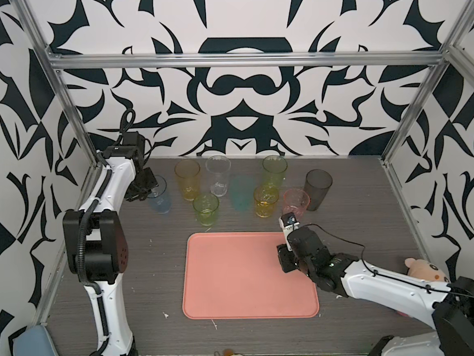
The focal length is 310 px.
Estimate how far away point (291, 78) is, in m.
1.031
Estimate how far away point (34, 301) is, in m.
0.904
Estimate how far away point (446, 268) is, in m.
0.958
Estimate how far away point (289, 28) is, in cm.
90.1
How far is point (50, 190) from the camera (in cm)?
99.5
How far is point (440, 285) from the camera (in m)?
0.488
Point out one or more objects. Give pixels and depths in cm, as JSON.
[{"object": "clear glass", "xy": [217, 167], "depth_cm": 103.8}, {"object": "pink rectangular tray", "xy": [243, 278], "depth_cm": 91.3}, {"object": "orange translucent glass", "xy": [188, 170], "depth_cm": 101.6}, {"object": "yellow glass", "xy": [265, 197], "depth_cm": 105.1}, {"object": "short green glass", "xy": [206, 204], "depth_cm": 106.4}, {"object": "tall green glass", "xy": [274, 165], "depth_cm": 104.6}]
